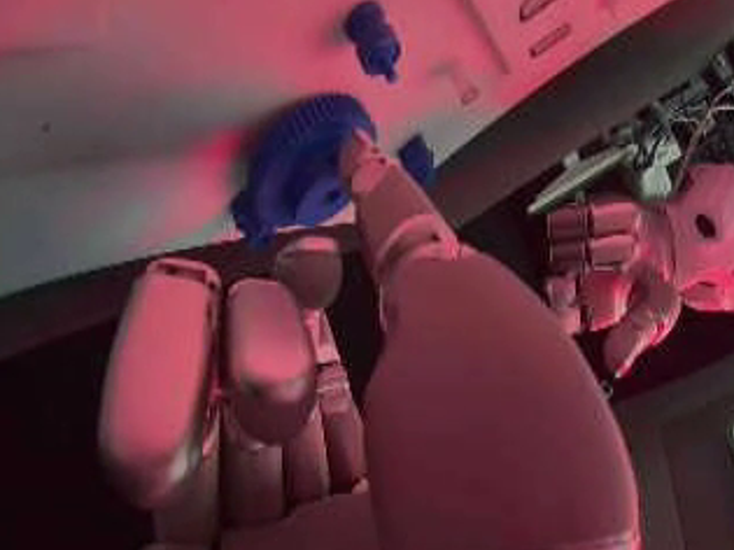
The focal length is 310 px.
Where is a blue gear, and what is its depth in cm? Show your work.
Position in the image: (294, 168)
Edges: (279, 227), (337, 94)
Size in pixels = √((337 − 279)² + (227 − 94)²) = 145 px
Real size ≈ 5.4 cm
Distance = focal length × real size / size in pixels = 310 × 5.4 / 145 = 11.5 cm
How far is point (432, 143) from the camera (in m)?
0.203
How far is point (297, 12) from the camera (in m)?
0.071
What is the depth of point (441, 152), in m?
0.226
